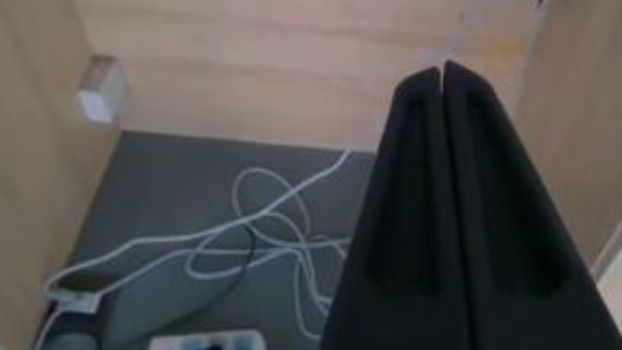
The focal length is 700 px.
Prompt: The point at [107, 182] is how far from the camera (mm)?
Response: 1280 millimetres

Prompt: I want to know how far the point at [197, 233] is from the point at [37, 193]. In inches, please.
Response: 10.3 inches

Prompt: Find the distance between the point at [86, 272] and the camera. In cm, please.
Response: 119.3 centimetres

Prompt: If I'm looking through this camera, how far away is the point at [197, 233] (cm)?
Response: 121.9 centimetres

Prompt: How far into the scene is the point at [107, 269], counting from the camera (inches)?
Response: 47.1 inches

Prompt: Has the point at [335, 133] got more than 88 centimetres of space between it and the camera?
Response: Yes

